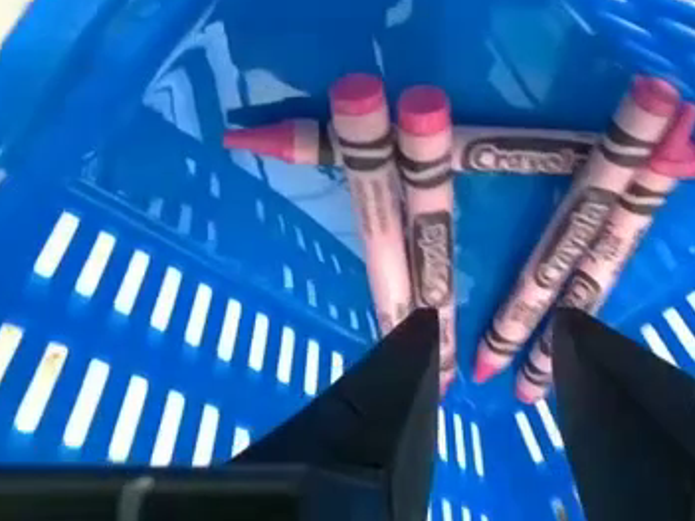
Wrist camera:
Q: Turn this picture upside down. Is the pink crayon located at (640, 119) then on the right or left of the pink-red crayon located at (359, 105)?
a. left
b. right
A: a
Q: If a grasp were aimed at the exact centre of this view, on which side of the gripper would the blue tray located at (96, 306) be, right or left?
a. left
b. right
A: a
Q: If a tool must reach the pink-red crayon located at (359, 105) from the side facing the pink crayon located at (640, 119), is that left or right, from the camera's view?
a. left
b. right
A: b
